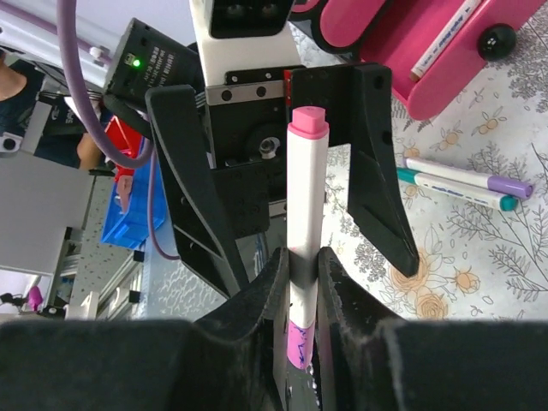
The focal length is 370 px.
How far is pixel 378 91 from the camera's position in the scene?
0.700 ft

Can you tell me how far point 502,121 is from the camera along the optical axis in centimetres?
29.7

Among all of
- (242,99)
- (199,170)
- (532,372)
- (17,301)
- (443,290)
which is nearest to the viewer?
(532,372)

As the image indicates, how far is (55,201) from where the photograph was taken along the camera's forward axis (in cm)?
229.6

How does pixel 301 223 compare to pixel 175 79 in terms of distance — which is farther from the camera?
pixel 175 79

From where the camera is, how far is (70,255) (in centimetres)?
228.8

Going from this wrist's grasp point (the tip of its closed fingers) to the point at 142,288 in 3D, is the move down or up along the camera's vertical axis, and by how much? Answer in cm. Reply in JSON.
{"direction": "down", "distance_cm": 16.9}

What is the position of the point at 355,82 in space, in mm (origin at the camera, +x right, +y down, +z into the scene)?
(49, -73, 216)

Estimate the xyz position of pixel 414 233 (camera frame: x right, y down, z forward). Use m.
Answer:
(0.131, 0.026, 0.334)

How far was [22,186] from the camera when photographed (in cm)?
218.3

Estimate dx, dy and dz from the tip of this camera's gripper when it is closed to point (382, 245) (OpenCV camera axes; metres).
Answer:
(0.053, 0.004, 0.069)

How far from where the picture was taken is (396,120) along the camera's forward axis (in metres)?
0.396

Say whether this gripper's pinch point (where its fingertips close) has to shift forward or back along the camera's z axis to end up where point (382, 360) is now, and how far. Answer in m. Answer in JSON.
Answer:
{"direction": "back", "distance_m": 0.111}

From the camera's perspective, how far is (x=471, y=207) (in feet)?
0.972

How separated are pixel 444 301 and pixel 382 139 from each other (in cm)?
15.8

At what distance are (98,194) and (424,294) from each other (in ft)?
8.340

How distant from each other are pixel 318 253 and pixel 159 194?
82.0cm

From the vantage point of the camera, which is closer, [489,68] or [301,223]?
[301,223]

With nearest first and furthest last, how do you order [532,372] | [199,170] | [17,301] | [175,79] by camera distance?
[532,372]
[199,170]
[175,79]
[17,301]

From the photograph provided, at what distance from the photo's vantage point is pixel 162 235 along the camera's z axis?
876 millimetres

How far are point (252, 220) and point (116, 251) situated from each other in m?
0.998

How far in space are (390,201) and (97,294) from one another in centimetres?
107.5

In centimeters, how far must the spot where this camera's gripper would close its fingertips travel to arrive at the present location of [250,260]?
39.6

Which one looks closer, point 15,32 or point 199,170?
point 199,170

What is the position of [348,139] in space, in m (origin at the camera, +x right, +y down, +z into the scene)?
(0.048, -0.043, 0.236)

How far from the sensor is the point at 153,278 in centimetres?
83.6
